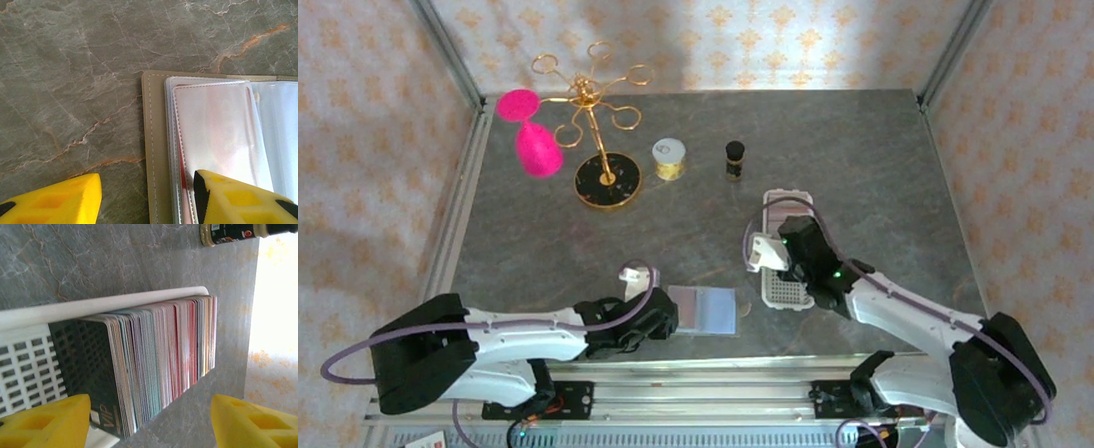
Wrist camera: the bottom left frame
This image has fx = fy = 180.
Prompt: Tell me how far into the scene the credit cards at (158, 359) sits, measured from the camera. [m]
Response: 0.132 metres

Prompt: Tell me how far into the scene the white perforated tray at (28, 364) sits, measured from the camera. [m]
Response: 0.119 metres

Prompt: Report the horizontal and vertical correction that brings the gripper in line with the white perforated tray at (28, 364). [m]
Response: 0.081 metres to the left, 0.003 metres up

Prompt: Q: lateral offset of the credit cards at (158, 359) from the end effector's fingertips. [m]
Response: 0.005 metres to the right

